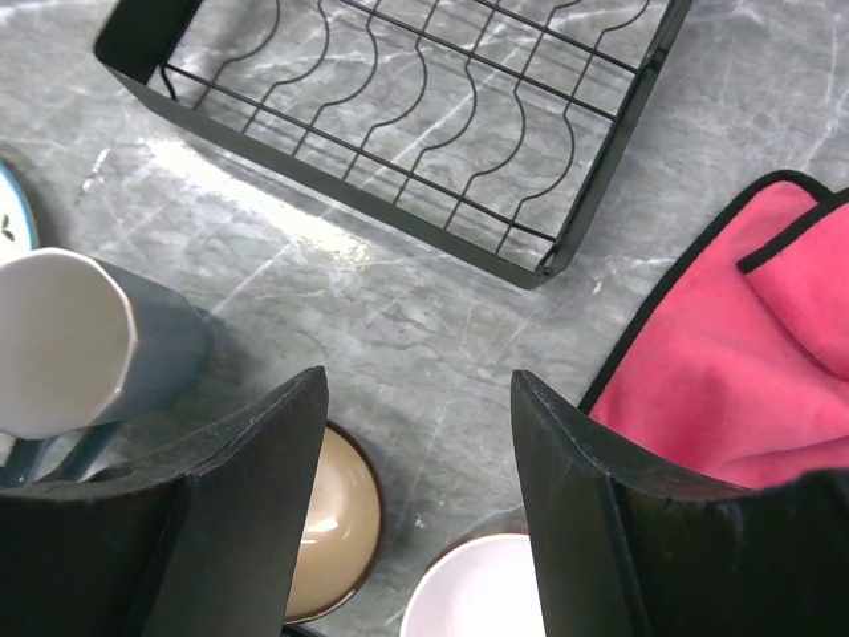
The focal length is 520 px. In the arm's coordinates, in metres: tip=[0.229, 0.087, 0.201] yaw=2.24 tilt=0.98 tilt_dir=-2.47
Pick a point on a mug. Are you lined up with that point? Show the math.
Mug: at (101, 344)
Going straight down, the gripper lands at: (429, 375)
Gap right in the picture ~ -0.147 m
Gap up in the picture ~ 0.014 m
Picture right, in the arm's axes = (cos(yaw), sin(yaw)) = (cos(2.24), sin(2.24)) = (-0.620, 0.784)
Picture up, in the arm's axes = (-sin(yaw), cos(yaw)) = (-0.784, -0.620)
Move = gap right * picture right + gap up * picture up = -0.147 * (-0.620, 0.784) + 0.014 * (-0.784, -0.620) = (0.080, -0.124) m
Target = tip + move = (0.229, 0.087) + (0.080, -0.124) = (0.309, -0.037) m
Distance to move = sqrt(0.080**2 + (-0.124)**2) = 0.148 m
Lined up (within 0.02 m)? 0.148 >= 0.02, so no
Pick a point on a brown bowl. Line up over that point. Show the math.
Brown bowl: at (342, 530)
Going straight down, the gripper lands at: (429, 375)
Gap right in the picture ~ -0.052 m
Gap up in the picture ~ -0.093 m
Picture right, in the arm's axes = (cos(yaw), sin(yaw)) = (cos(2.24), sin(2.24)) = (-0.620, 0.784)
Picture up, in the arm's axes = (-sin(yaw), cos(yaw)) = (-0.784, -0.620)
Move = gap right * picture right + gap up * picture up = -0.052 * (-0.620, 0.784) + (-0.093) * (-0.784, -0.620) = (0.105, 0.017) m
Target = tip + move = (0.229, 0.087) + (0.105, 0.017) = (0.334, 0.104) m
Distance to move = sqrt(0.105**2 + 0.017**2) = 0.106 m
Already lined up (within 0.02 m)? 0.106 >= 0.02, so no
